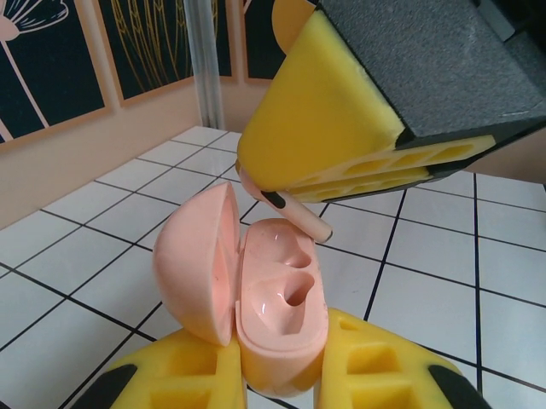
- Work out how far the point at [20, 132] is from the camera's viewpoint. Roughly is fine.
- Approximately 19 inches
- Find the distance between the point at [20, 132] and the point at [166, 210]. Roughly is fine.
- Approximately 9 inches
- Given the point at [166, 210] and the point at [205, 260], return the one closer to the camera.
- The point at [205, 260]
